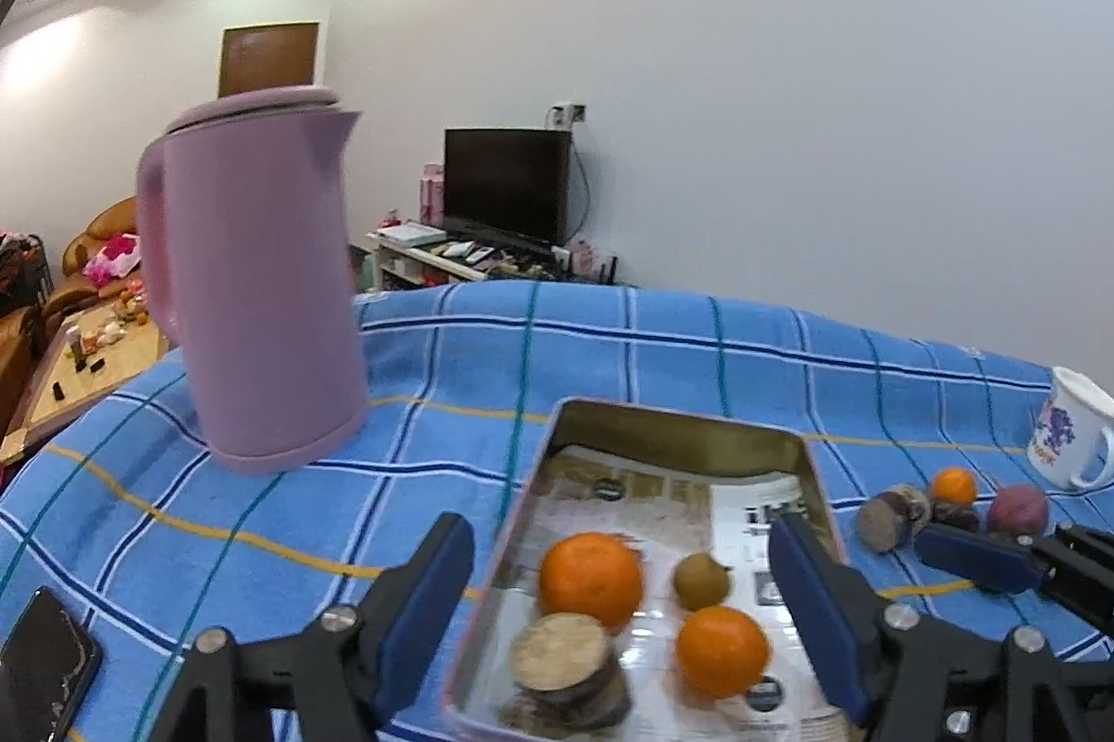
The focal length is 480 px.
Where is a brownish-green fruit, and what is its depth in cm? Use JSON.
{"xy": [700, 580], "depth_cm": 20.6}
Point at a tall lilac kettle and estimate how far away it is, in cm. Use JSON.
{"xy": [254, 282], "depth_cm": 20.6}
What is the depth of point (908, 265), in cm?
113.9
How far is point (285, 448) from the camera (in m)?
0.253
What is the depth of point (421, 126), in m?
2.214
